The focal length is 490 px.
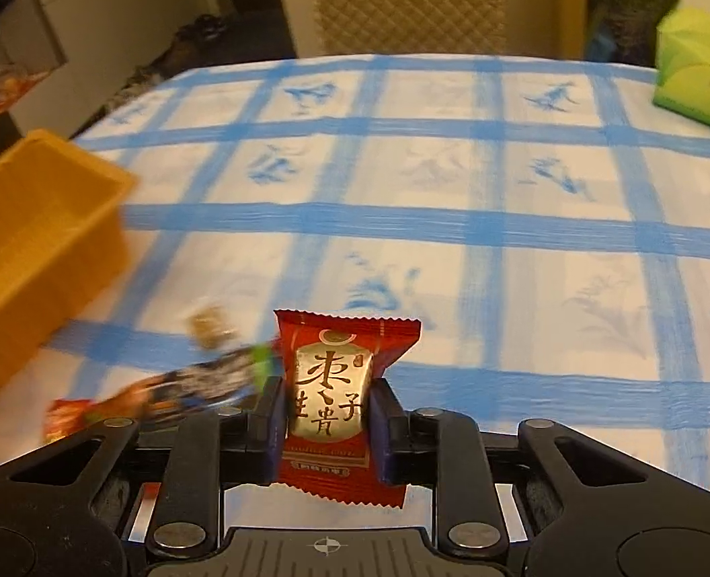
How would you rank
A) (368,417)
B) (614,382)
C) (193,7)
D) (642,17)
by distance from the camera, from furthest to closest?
(193,7) > (642,17) > (614,382) > (368,417)

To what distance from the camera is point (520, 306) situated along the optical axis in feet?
0.864

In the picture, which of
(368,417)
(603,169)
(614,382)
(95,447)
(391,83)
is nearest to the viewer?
(95,447)

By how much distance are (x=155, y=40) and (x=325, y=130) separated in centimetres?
251.5

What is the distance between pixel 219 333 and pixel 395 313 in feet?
0.321

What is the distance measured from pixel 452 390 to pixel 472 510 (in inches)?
6.97

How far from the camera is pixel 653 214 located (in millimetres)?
289

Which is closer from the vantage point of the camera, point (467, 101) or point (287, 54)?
point (467, 101)

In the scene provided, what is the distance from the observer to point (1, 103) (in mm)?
1653

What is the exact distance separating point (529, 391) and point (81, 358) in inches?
10.38

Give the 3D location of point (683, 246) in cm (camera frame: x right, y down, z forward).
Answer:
(20.8, -2.4, 26.8)

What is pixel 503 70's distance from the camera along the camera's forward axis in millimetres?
434

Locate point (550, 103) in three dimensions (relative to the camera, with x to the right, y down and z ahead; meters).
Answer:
(0.170, -0.156, 0.387)

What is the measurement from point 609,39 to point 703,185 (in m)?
0.729

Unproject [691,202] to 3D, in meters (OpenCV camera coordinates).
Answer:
(0.236, -0.057, 0.290)

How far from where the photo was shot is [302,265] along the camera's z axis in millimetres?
307

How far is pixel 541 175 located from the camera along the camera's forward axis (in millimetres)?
329

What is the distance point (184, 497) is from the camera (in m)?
0.065

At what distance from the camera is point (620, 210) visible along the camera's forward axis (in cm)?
29.6

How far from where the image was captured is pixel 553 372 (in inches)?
9.21

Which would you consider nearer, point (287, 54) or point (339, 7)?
point (339, 7)

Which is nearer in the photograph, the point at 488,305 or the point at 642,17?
the point at 488,305

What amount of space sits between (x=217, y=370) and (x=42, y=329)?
0.477 feet
